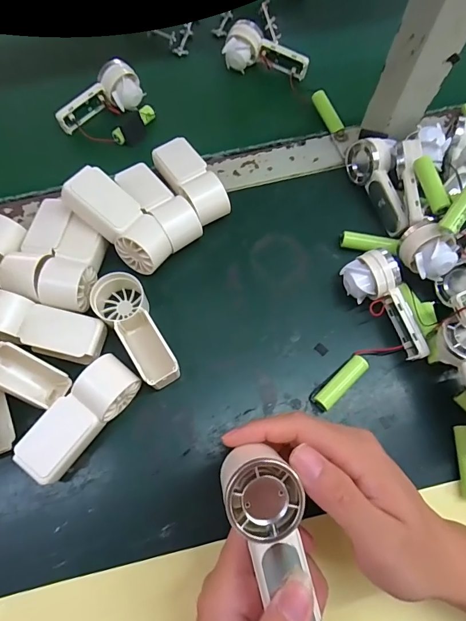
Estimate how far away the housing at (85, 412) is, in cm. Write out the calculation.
Opposite edges: (125, 365), (26, 473)
Physical size ~ 10.5 cm
Size in pixels = sqrt((125 - 26)**2 + (473 - 365)**2) = 147 px
Focal length ~ 400 px
Distance = focal length * physical size / size in pixels = 400 * 10.5 / 147 = 28.6 cm
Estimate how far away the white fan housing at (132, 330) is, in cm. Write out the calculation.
Opposite edges: (104, 276), (169, 384)
Physical size ~ 9.9 cm
Size in pixels = sqrt((169 - 104)**2 + (384 - 276)**2) = 126 px
Distance = focal length * physical size / size in pixels = 400 * 9.9 / 126 = 31.4 cm
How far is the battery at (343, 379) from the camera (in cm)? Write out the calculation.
Opposite edges: (364, 358), (318, 406)
Physical size ~ 5.2 cm
Size in pixels = sqrt((364 - 318)**2 + (406 - 358)**2) = 66 px
Distance = focal length * physical size / size in pixels = 400 * 5.2 / 66 = 31.5 cm
